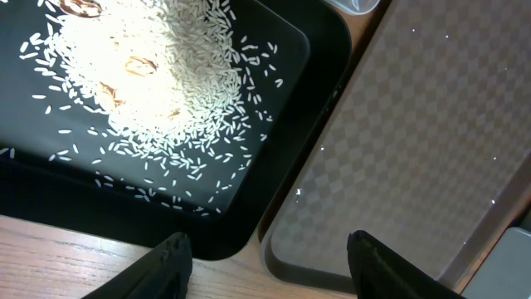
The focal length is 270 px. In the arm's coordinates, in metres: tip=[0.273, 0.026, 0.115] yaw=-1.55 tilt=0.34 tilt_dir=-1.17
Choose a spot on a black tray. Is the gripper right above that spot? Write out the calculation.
Black tray: at (274, 166)
Where the gripper would land: (216, 142)
Offset right in the picture ≈ 0.040 m
Offset up in the picture ≈ -0.017 m
Picture right, in the arm's axes = (cos(yaw), sin(yaw)) = (cos(-1.55), sin(-1.55)) = (0.021, -1.000)
Picture up, in the arm's axes = (-sin(yaw), cos(yaw)) = (1.000, 0.021)
Move = offset right × picture right + offset up × picture up = 0.040 × (0.021, -1.000) + (-0.017) × (1.000, 0.021) = (-0.016, -0.040) m
Target = tip + move = (0.273, 0.026) + (-0.016, -0.040) = (0.257, -0.014) m
Length of the move = √((-0.016)² + (-0.040)²) = 0.043 m
Lined up (within 0.02 m)? 0.043 ≥ 0.02, so no
